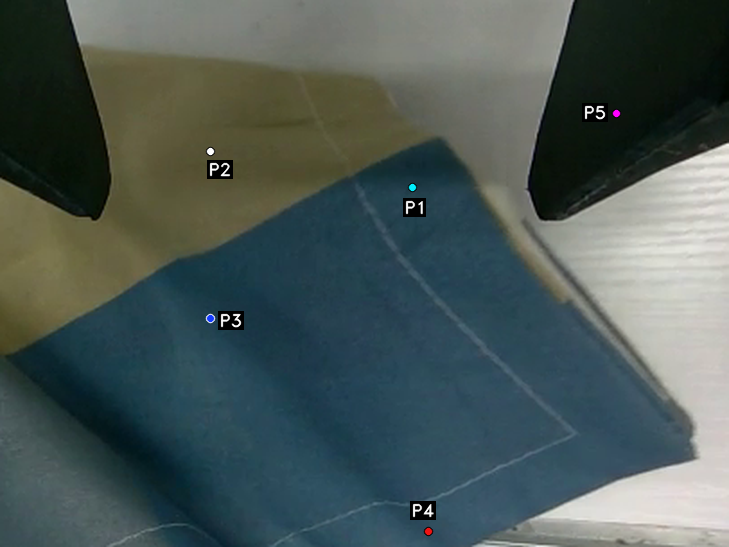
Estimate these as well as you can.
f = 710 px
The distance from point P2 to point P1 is 60 mm.
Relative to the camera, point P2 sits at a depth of 205 mm.
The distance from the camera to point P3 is 211 mm.
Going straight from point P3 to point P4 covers 90 mm.
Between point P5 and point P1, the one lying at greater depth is point P1.
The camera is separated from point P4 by 205 mm.
